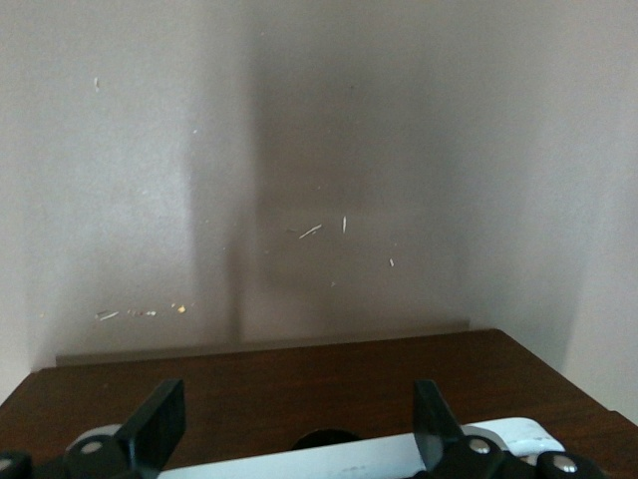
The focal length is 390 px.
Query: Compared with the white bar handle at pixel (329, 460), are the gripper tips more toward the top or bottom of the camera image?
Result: top
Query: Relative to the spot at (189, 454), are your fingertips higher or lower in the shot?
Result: higher
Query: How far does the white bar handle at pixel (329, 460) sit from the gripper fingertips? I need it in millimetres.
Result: 30
